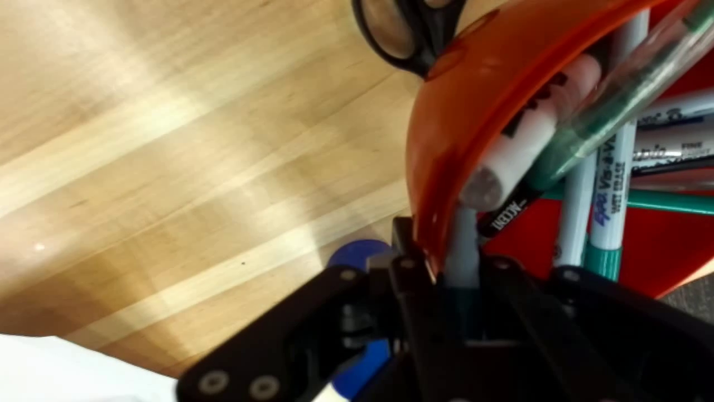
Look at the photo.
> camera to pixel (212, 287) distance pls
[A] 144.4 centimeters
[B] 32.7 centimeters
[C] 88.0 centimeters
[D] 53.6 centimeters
B
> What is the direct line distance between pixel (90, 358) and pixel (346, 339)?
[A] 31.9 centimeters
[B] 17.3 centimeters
A
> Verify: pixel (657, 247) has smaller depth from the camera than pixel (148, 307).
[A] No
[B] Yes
B
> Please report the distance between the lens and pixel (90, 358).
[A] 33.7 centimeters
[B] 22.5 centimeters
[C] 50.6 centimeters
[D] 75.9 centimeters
A
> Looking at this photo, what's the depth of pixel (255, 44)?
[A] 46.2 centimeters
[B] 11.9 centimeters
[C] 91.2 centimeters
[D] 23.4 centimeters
D
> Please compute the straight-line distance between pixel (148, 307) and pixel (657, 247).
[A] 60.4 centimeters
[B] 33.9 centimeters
B
